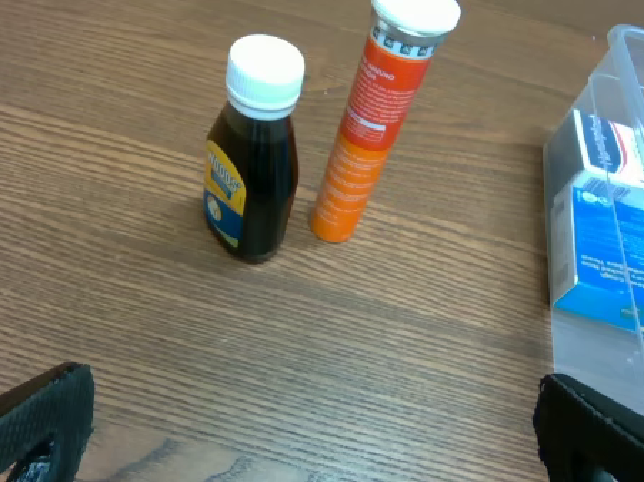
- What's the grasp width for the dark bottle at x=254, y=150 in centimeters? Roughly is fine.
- About 4 centimeters
